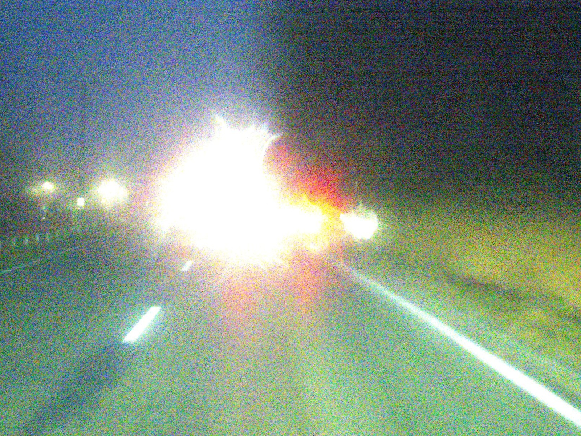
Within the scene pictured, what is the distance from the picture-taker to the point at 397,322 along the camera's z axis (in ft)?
53.1

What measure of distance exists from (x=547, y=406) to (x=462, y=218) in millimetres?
23763

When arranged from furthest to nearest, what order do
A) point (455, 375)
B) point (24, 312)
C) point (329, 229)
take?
point (329, 229) > point (24, 312) > point (455, 375)

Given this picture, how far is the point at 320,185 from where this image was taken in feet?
98.0

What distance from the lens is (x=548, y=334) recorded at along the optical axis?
508 inches

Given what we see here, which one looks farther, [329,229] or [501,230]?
[329,229]

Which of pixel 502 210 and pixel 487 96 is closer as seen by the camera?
pixel 502 210

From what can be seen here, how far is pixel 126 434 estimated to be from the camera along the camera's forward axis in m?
8.52

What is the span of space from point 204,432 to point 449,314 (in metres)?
8.49

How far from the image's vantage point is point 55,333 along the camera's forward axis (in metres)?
15.0

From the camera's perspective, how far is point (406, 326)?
53.6 ft

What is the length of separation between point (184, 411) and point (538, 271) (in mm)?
11169

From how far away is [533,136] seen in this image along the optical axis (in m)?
30.8

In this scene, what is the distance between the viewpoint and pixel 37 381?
1109cm

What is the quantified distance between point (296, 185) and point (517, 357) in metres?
17.8

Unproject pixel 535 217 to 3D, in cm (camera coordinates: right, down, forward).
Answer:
(498, 0, 2526)

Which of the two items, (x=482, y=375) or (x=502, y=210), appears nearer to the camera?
(x=482, y=375)

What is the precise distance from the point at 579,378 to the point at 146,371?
13.4 feet

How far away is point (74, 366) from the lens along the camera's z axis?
12189 mm

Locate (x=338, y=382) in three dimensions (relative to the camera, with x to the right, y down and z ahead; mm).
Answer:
(432, 1447, 11037)

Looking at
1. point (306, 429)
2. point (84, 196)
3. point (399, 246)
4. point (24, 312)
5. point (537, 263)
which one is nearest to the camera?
point (306, 429)

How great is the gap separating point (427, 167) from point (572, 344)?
38481 mm

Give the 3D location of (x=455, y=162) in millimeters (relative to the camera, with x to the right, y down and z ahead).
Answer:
(5399, -1802, 40767)
